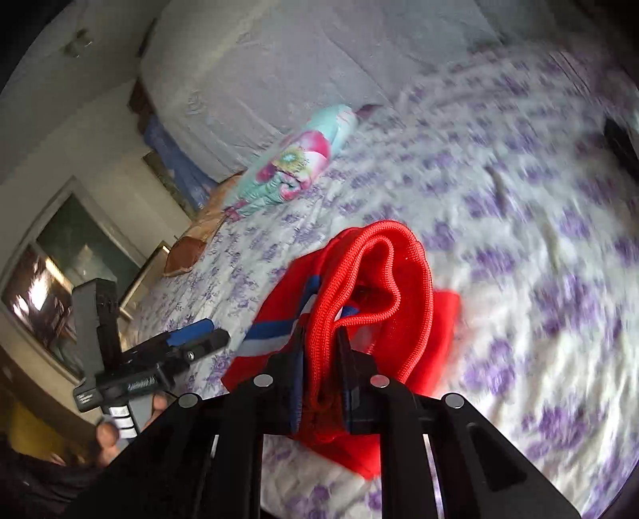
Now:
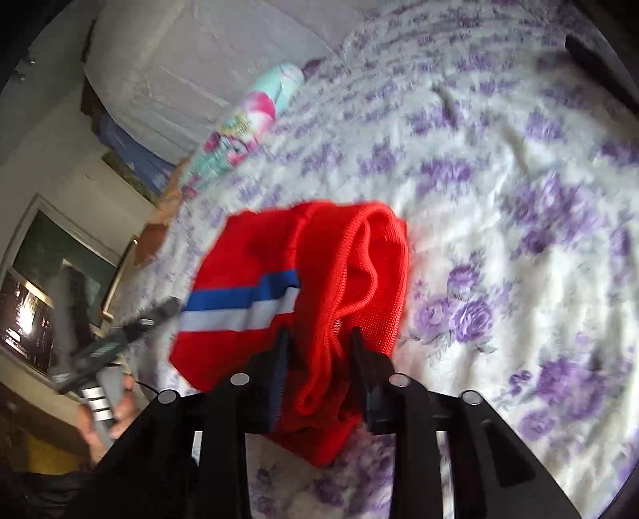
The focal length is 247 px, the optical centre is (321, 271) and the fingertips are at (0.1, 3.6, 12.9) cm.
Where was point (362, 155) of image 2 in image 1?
[425, 229]
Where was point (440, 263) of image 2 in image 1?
[486, 338]
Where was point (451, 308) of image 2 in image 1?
[490, 371]
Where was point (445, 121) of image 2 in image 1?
[496, 208]
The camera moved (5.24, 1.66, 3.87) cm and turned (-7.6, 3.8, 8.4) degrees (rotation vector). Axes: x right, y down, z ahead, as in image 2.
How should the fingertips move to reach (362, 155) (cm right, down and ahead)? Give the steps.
In image 1: (425, 229)
Lens distortion: too large to triangulate
Depth: about 23.5 cm
Right of the camera: about 4.3 cm
Down from the camera: about -12.1 cm
From the fingertips = (right, down, depth) - fingertips = (4.3, -12.1, 23.5) - (0.1, 3.6, 12.9) = (4.2, -15.7, 10.6) cm
Between the fingers? no
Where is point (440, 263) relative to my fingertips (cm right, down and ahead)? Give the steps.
In image 1: (486, 338)
Lens distortion: too large to triangulate
Depth: about 12.5 cm
Right of the camera: about 6.6 cm
Down from the camera: about -0.4 cm
From the fingertips = (right, down, depth) - fingertips = (6.6, -0.4, 12.5) - (0.1, 3.6, 12.9) = (6.5, -4.0, -0.4) cm
Between the fingers? no
